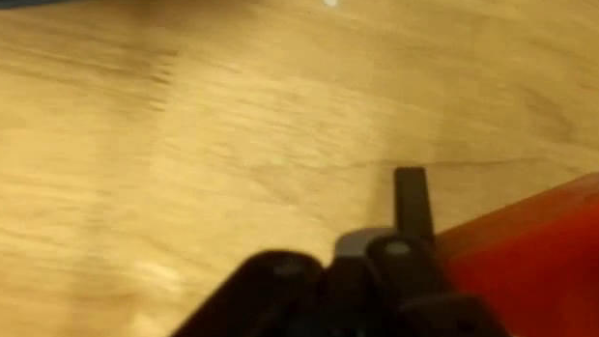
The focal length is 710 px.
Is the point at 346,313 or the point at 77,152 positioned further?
the point at 77,152

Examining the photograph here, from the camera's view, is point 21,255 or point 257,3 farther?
point 21,255

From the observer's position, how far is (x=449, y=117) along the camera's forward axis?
237mm

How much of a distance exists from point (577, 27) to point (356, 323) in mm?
158

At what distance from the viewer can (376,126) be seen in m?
0.241

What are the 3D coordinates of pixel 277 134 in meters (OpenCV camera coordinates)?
(-0.007, -0.012, 0.246)

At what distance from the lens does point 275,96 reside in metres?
0.245

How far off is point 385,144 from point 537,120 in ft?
0.174

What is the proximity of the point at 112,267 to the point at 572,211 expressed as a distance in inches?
6.85

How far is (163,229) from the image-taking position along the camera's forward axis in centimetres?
25.5

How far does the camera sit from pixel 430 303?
10.0 centimetres

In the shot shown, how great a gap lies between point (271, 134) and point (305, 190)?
0.074 feet

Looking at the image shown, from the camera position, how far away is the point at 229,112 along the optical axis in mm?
248

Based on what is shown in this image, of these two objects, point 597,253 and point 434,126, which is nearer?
point 597,253

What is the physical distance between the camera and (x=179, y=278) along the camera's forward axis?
0.841 feet

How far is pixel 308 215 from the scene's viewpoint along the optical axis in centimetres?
24.8

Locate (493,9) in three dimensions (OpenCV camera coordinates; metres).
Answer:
(0.065, -0.054, 0.232)
